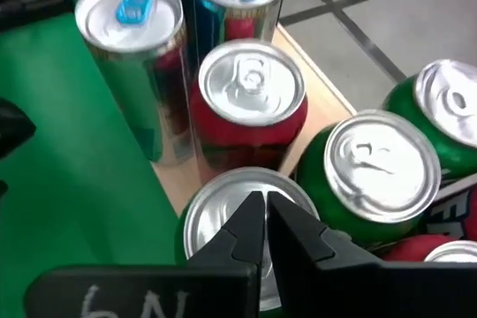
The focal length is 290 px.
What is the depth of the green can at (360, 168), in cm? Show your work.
Actual size ≈ 5.5 cm
Opposite edges: (315, 137), (422, 211)
Apparent size = √((422 - 315)² + (211 - 137)²) = 130 px
Depth = focal length × actual size / apparent size = 290 × 5.5 / 130 = 12.3 cm
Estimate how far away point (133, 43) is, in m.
0.136
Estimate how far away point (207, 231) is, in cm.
11.1
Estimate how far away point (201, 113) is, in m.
0.137
